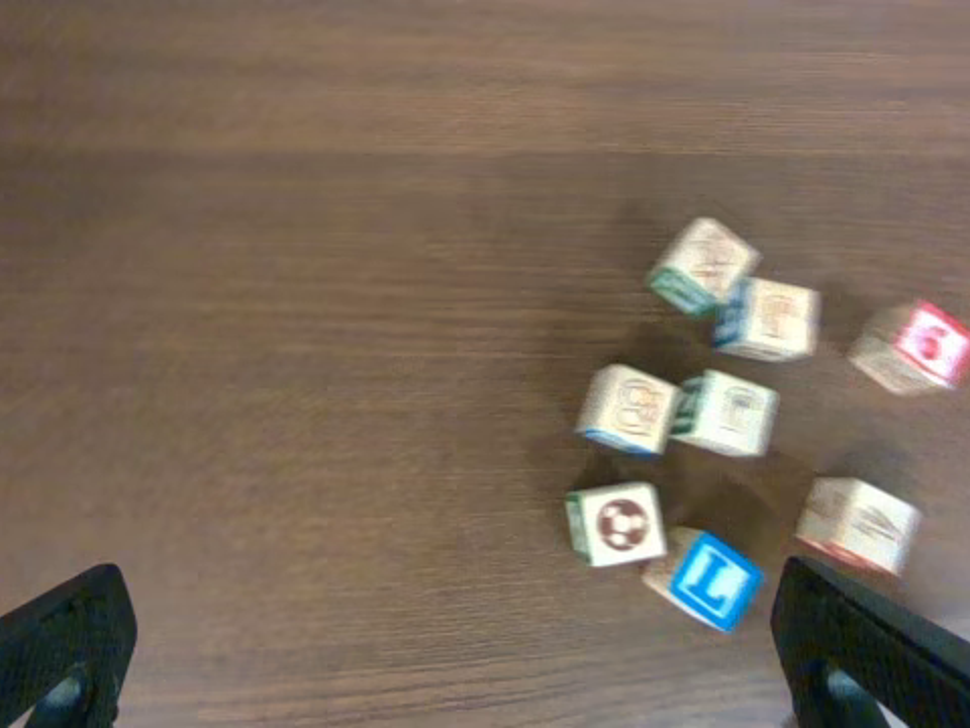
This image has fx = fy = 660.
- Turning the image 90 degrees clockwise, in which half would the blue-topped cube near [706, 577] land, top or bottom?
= bottom
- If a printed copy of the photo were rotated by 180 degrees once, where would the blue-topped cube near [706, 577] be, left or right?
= left
